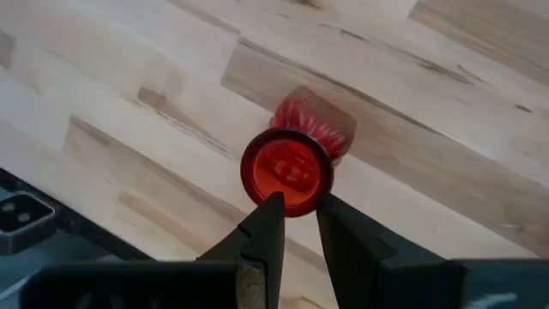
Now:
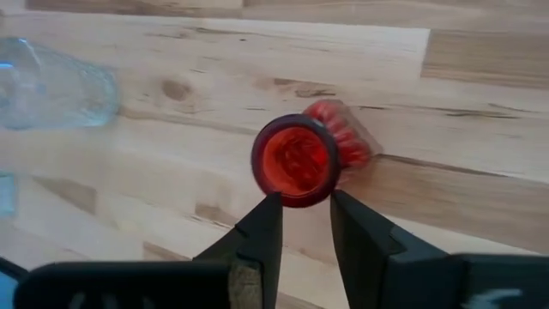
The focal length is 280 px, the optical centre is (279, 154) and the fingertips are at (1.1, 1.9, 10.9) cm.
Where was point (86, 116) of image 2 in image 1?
out of view
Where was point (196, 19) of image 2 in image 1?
out of view
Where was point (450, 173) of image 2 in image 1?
[399, 120]
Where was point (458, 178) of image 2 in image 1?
[404, 126]
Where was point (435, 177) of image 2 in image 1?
[385, 120]
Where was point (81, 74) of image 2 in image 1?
out of view
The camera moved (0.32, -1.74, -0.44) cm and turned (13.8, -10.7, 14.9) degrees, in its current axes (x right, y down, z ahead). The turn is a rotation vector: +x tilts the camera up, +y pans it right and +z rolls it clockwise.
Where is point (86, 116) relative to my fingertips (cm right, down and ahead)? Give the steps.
Same point in image 1: out of view, so can't triangulate
Estimated depth ≈ 25.2 cm
Right of the camera ≈ -17.6 cm
Down from the camera ≈ -3.5 cm
From the fingertips = (right, down, depth) − fingertips = (-17.6, -3.5, 25.2) − (1.1, 1.9, 10.9) = (-18.7, -5.4, 14.3) cm
Between the fingers? no
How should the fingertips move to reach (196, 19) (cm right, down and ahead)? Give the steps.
Same point in image 1: out of view, so can't triangulate
Estimated depth ≈ 24.4 cm
Right of the camera ≈ -7.4 cm
Down from the camera ≈ -11.9 cm
From the fingertips = (right, down, depth) − fingertips = (-7.4, -11.9, 24.4) − (1.1, 1.9, 10.9) = (-8.5, -13.8, 13.5) cm
Between the fingers? no
